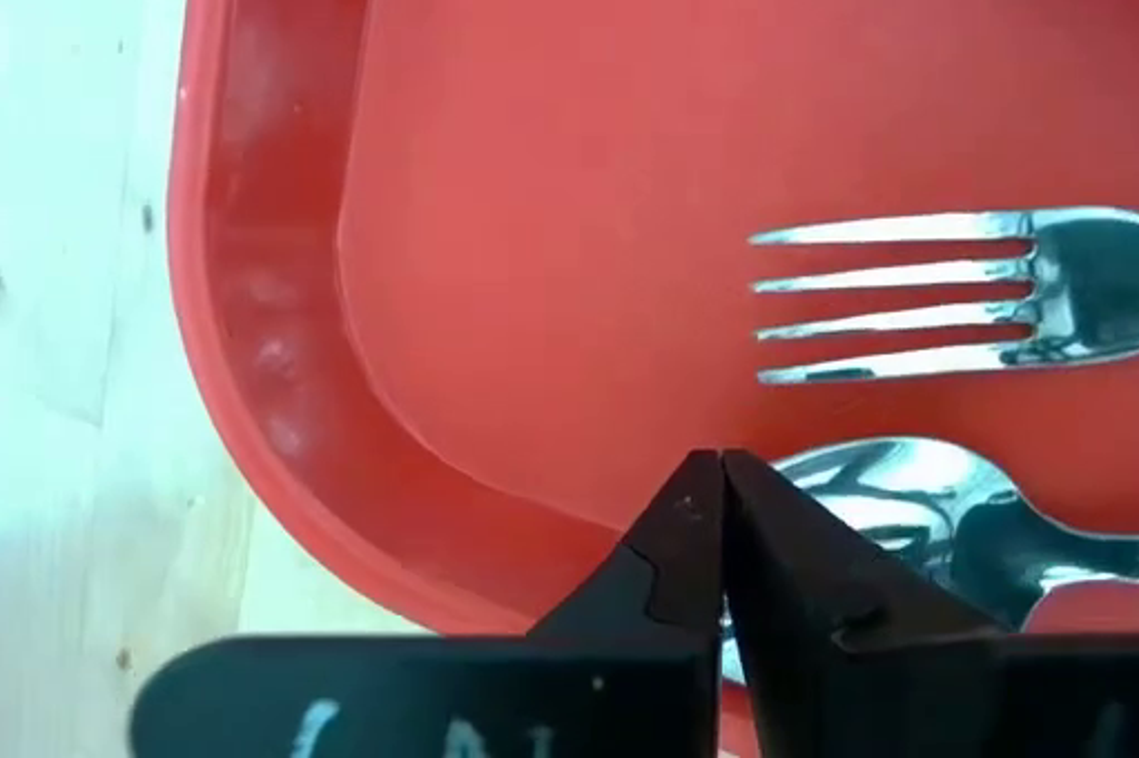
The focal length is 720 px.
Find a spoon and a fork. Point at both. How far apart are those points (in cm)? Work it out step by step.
Spoon: at (910, 489), depth ≈ 13.0 cm
Fork: at (1128, 279), depth ≈ 12.0 cm
Difference in the image plane ≈ 4.9 cm
Depth difference = 13.0 − 12.0 = 1.0 cm
Total distance = √(difference in the image plane² + depth difference²) = √(4.9² + 1.0²) = 5.0 cm
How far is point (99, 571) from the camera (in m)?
0.192
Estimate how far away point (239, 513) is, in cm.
17.6
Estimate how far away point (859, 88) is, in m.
0.128
